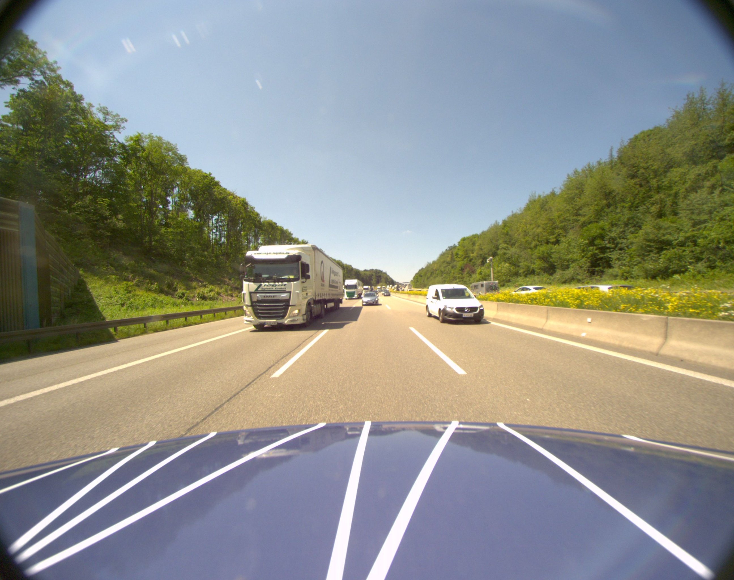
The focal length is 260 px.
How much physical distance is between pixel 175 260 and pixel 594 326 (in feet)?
178

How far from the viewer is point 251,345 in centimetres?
856

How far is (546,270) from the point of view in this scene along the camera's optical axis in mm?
53638

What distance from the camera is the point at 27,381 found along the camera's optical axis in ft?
17.9

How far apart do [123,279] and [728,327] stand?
127 ft

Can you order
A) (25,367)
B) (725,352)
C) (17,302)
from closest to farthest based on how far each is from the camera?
(725,352) < (25,367) < (17,302)

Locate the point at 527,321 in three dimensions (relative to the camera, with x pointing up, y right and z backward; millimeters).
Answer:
(-1087, 6094, -9849)

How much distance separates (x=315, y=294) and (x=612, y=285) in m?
36.6

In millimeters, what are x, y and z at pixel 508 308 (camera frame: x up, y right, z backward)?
(-691, 6139, -11283)

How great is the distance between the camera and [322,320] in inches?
599

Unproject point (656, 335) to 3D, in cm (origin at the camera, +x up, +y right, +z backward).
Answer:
(-90, 607, -542)

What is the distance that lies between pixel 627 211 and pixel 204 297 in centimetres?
6169

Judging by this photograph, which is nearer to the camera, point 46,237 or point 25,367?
point 25,367

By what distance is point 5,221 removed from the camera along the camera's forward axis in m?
8.27

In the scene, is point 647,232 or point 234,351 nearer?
point 234,351

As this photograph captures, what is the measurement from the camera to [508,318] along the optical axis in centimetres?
1118

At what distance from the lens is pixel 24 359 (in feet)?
25.2

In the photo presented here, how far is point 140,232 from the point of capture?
1724 inches

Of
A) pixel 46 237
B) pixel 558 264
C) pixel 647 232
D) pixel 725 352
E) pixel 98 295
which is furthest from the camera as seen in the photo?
pixel 558 264

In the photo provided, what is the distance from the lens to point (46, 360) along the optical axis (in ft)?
24.1

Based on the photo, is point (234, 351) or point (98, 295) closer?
point (234, 351)

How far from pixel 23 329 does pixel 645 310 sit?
60.5 ft

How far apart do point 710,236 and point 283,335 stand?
1467 inches
